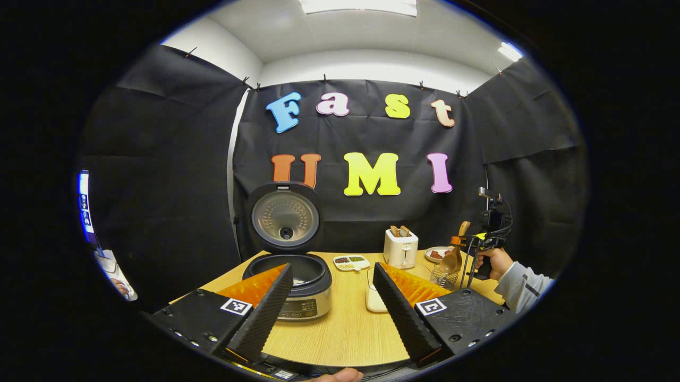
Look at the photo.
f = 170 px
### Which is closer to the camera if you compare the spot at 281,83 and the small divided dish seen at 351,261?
Should be the small divided dish seen at 351,261.

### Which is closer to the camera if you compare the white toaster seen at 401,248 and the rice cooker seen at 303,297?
Should be the rice cooker.

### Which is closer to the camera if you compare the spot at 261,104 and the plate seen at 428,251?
Should be the plate seen at 428,251.

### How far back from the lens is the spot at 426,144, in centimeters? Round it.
Around 92 cm.

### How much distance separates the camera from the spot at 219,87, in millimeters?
663 mm from the camera.

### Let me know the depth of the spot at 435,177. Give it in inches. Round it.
It's 35 in away.

